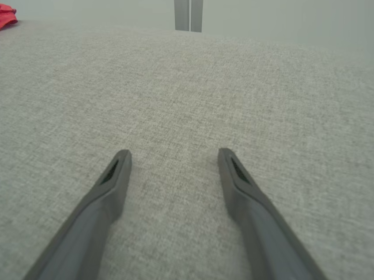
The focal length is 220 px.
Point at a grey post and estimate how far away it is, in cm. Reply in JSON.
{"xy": [190, 4], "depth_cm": 55.3}
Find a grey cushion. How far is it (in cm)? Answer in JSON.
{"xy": [166, 91], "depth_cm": 14.6}
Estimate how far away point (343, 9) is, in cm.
44.2
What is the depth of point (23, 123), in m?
0.130
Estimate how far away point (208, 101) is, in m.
0.137
